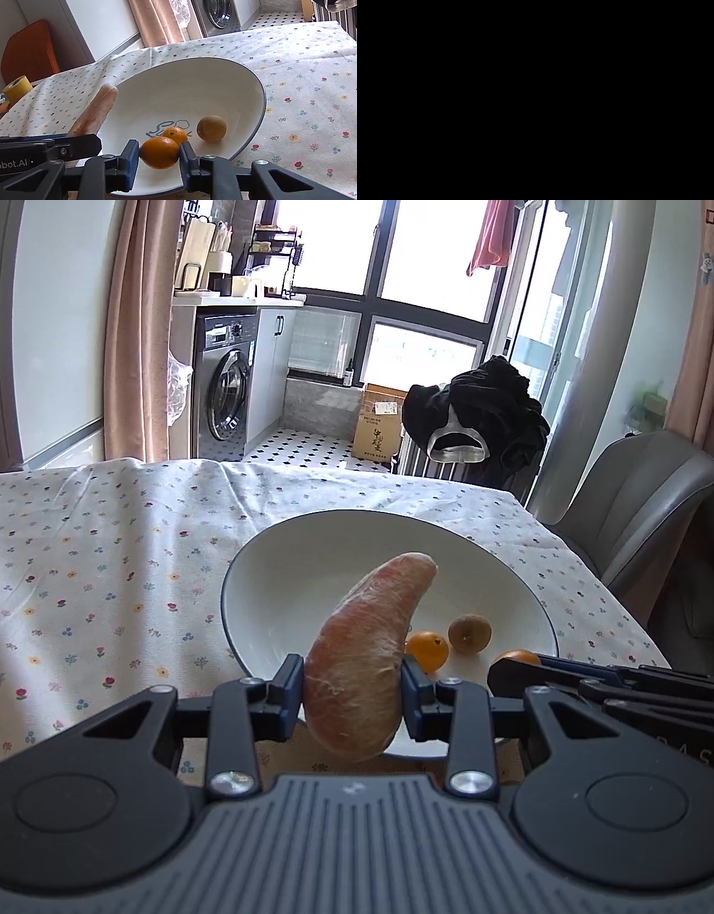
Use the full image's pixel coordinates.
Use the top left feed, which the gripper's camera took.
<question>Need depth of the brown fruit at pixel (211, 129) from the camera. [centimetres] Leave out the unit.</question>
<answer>21.2</answer>
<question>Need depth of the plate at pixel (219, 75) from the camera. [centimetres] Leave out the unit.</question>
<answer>27.5</answer>
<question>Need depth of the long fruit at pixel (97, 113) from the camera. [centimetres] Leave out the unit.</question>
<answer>19.4</answer>
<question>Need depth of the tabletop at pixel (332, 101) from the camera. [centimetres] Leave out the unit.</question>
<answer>20.5</answer>
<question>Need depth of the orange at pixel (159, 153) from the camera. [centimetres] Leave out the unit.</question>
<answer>12.9</answer>
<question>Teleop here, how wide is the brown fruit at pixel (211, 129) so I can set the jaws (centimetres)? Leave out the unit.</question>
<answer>2.8</answer>
